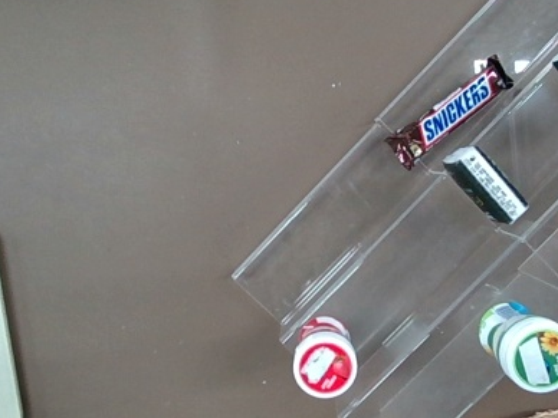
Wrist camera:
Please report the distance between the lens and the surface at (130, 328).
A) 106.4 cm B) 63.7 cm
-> B
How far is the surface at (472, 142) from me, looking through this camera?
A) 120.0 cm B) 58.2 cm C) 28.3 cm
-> B
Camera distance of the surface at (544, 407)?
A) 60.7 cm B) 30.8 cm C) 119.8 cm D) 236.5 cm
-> A
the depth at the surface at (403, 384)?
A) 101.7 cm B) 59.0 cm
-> B
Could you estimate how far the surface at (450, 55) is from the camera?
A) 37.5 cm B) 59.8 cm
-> B
